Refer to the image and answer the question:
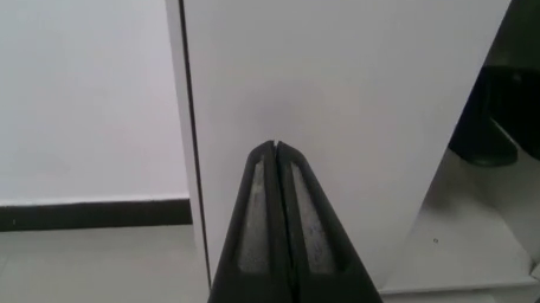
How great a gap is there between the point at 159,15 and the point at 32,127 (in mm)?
292

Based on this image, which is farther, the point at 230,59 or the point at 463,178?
the point at 463,178

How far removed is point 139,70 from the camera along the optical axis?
0.570 metres

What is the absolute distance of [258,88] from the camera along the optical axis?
30.0cm

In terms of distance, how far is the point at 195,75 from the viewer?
0.932 feet

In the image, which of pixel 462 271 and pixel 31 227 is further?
pixel 31 227

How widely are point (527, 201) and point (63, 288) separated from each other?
0.774m

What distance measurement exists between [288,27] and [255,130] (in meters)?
0.089

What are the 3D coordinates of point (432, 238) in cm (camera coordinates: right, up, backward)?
(25.4, -13.7, -61.5)

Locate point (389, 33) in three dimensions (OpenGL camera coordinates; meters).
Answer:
(0.086, 0.085, -0.290)

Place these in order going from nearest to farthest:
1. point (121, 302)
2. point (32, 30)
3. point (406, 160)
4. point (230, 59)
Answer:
1. point (230, 59)
2. point (406, 160)
3. point (32, 30)
4. point (121, 302)

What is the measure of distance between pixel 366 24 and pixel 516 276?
490 mm

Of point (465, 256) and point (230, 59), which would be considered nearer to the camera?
point (230, 59)

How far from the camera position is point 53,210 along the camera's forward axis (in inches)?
28.11

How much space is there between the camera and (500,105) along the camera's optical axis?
20.07 inches

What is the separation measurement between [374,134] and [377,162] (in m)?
0.036

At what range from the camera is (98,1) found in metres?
0.504

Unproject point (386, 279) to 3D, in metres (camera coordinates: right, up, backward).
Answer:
(0.155, -0.171, -0.516)

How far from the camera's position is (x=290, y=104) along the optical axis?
0.314 m

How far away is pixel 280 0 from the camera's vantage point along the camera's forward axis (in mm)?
262

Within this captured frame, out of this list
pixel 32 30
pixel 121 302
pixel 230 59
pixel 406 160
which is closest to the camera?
pixel 230 59

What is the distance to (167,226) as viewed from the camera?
0.767 meters

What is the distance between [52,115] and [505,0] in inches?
23.74
